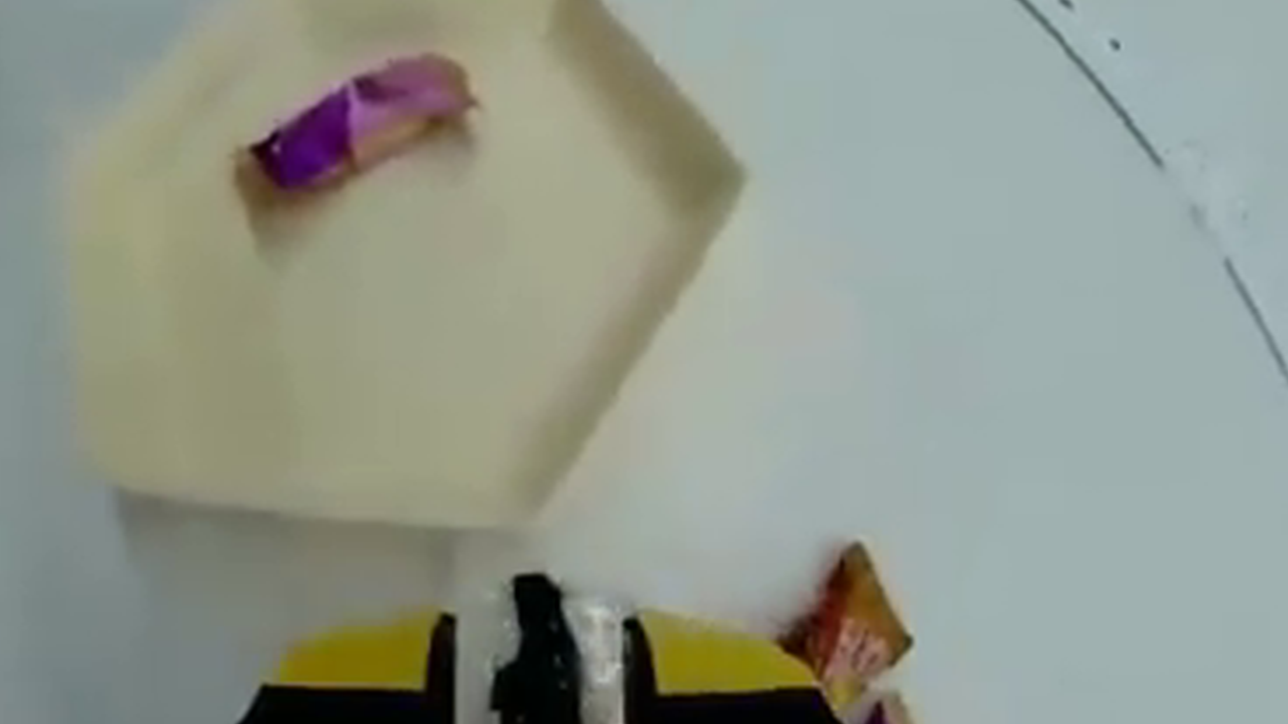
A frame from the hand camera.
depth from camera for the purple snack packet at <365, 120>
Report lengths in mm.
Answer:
233 millimeters
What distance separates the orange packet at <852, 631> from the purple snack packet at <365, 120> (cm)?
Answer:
21.2 centimeters
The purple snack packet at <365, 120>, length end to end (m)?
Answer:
0.077 meters
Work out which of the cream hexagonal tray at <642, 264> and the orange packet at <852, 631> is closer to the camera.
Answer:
the orange packet
